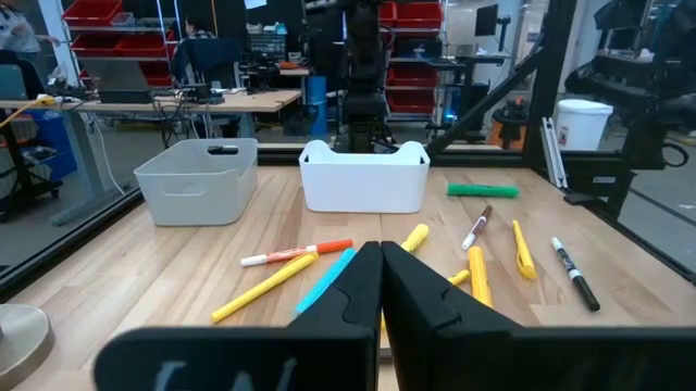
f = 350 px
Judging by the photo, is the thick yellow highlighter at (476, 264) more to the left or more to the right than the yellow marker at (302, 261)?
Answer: right
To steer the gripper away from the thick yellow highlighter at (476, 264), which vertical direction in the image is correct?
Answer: up
